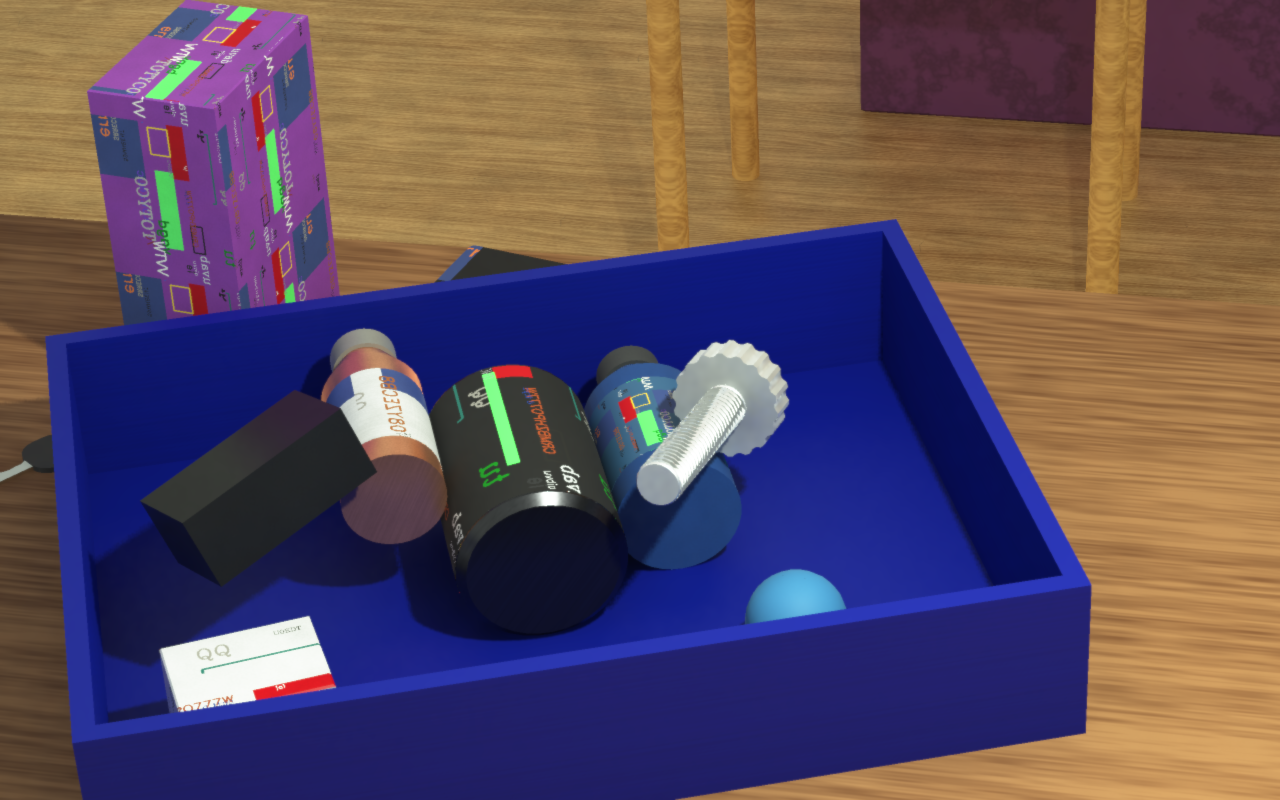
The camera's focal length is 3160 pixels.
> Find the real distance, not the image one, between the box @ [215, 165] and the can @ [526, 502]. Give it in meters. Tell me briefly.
roughly 0.24 metres
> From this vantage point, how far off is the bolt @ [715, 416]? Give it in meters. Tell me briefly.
Roughly 1.33 metres from the viewpoint.
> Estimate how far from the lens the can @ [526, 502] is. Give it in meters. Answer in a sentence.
It's roughly 1.31 metres from the lens.
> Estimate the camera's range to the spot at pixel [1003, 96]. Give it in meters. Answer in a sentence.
Its depth is about 3.26 metres.
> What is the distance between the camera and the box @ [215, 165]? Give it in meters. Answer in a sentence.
The camera is 1.43 metres from the box @ [215, 165].
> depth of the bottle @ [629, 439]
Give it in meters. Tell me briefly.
Around 1.38 metres.
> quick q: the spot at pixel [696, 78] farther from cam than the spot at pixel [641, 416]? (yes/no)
yes
